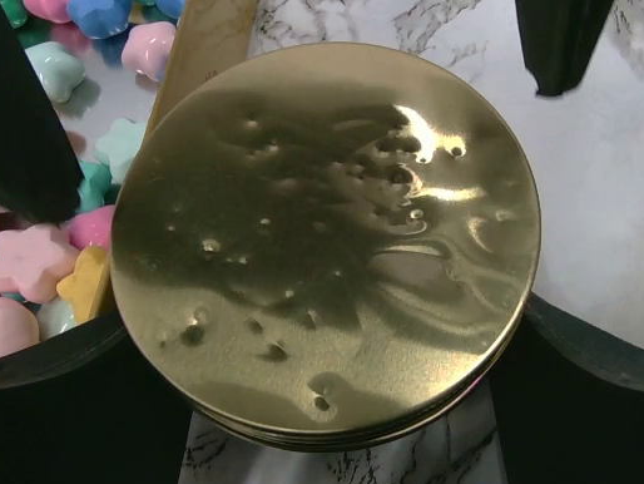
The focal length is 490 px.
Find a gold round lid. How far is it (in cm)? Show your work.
Location: (328, 222)
Edge pixels: (112, 242), (539, 242)
Size in pixels = 539 - 112 = 427 px
Real size ~ 7.8 cm
Depth = focal length * real size / size in pixels = 490 * 7.8 / 427 = 9.0 cm
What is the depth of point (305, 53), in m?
0.11
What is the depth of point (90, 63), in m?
0.20
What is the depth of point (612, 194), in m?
0.17
